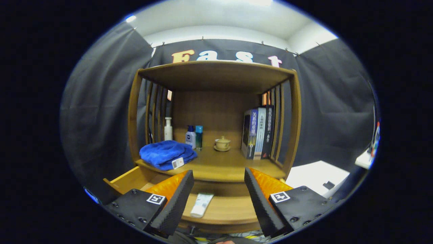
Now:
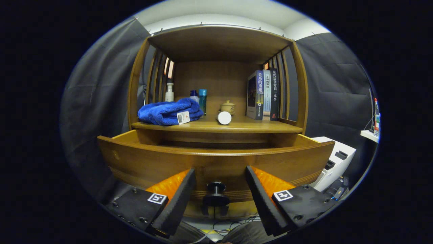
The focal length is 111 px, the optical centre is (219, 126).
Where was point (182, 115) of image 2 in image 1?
[177, 161]
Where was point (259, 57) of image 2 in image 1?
[258, 89]
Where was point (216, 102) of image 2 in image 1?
[212, 136]
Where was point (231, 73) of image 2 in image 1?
[228, 105]
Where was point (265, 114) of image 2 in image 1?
[256, 154]
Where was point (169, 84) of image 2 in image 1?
[167, 118]
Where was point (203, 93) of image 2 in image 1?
[199, 130]
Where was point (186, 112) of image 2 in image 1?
[180, 158]
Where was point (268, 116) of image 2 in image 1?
[259, 155]
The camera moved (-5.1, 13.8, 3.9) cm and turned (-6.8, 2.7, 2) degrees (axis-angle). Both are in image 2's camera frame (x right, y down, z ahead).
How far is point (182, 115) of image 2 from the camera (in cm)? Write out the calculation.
Match in image 1: (177, 161)
Lens distortion: too large to triangulate
Depth by eye ≈ 30.7 cm
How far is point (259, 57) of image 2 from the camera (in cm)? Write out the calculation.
Match in image 1: (258, 89)
Lens distortion: too large to triangulate
Depth by eye ≈ 46.3 cm
